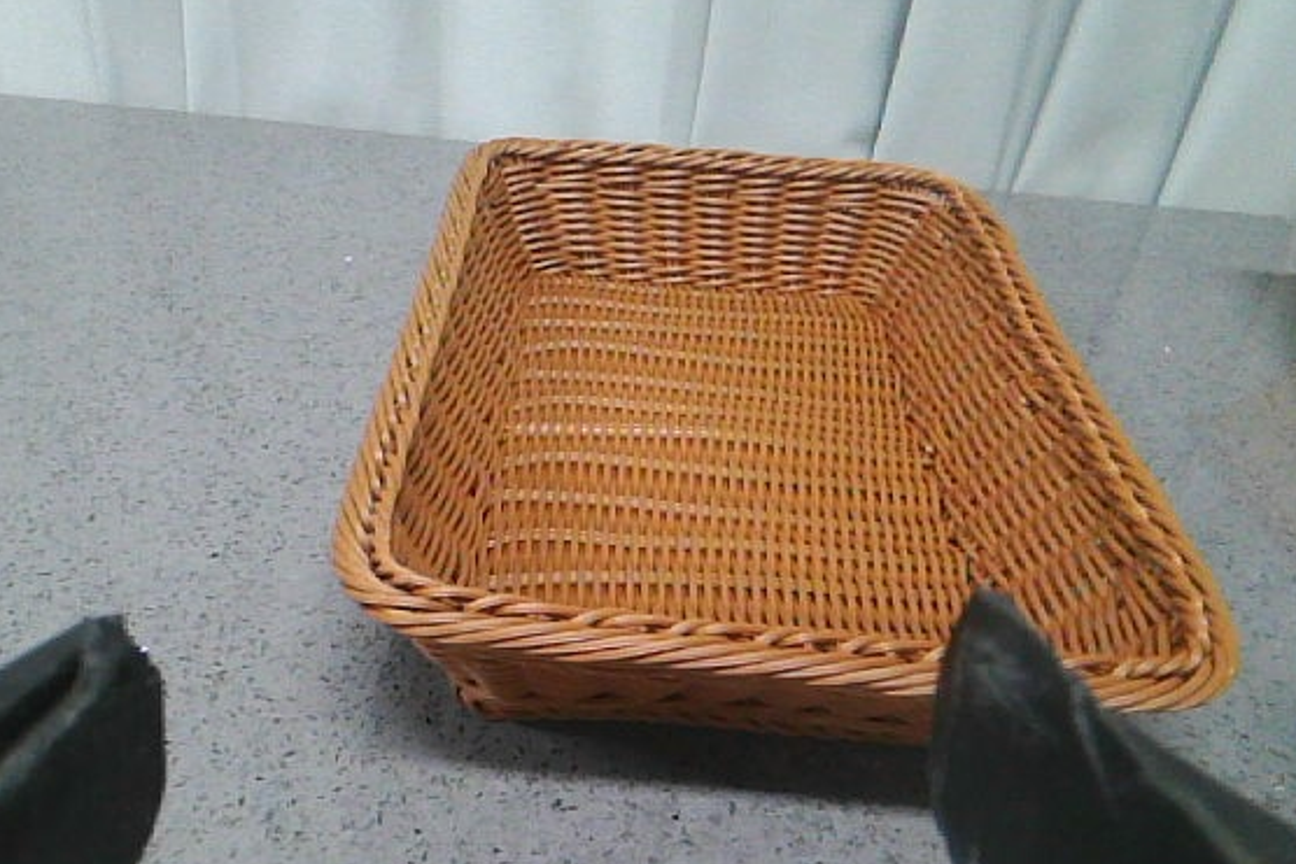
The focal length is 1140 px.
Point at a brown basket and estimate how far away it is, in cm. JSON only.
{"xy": [721, 418], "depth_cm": 46.7}
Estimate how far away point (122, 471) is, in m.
0.42
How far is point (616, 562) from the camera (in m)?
0.39
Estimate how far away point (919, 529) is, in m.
0.42
